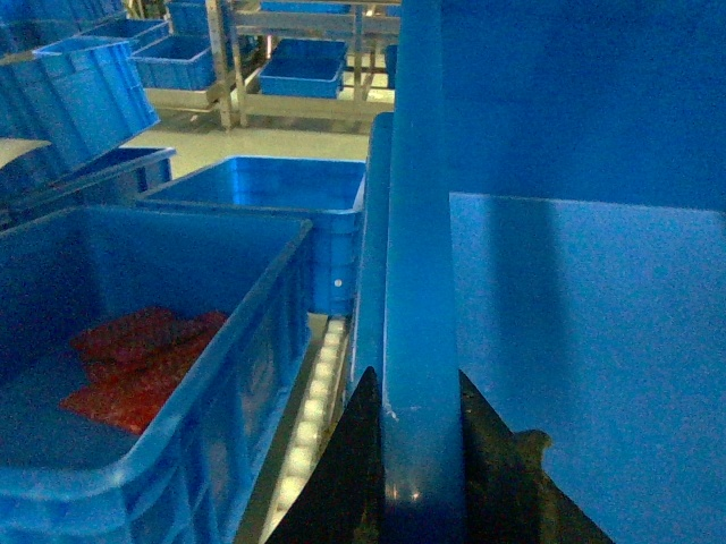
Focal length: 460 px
Can you tell if the blue crate at (136, 374) is closer to the camera than the surface at (414, 517)?
=> No
What's the camera's distance to the surface at (387, 298)?
=> Roughly 0.098 m
From the camera, how far is the surface at (138, 306)?
=> Roughly 0.639 m
Work out how far the surface at (41, 137) is from the camera's viewpoint.
=> Roughly 0.678 m
